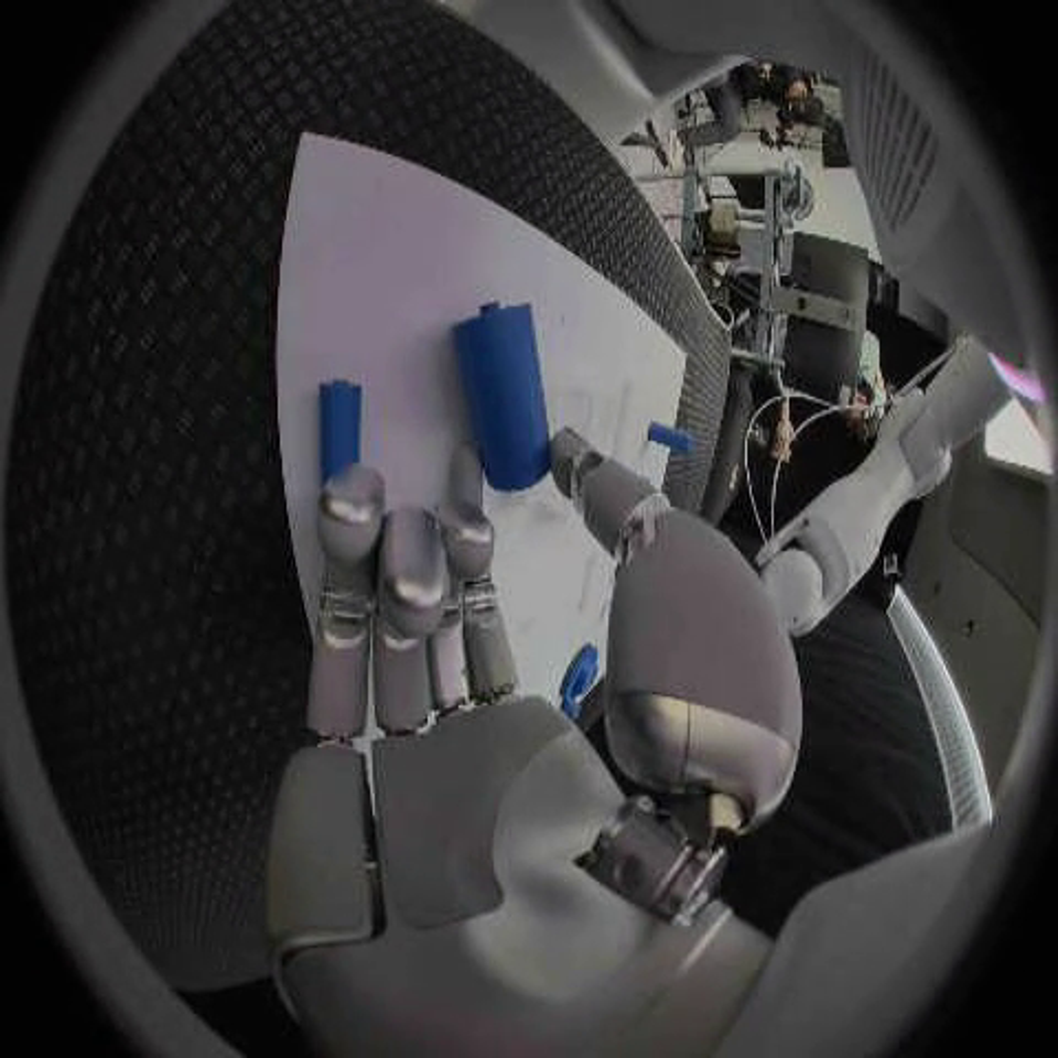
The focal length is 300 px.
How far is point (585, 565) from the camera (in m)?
0.258
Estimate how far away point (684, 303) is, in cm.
28.0
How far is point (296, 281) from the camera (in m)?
0.070
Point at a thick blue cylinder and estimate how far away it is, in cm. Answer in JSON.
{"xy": [497, 347], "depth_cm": 10.6}
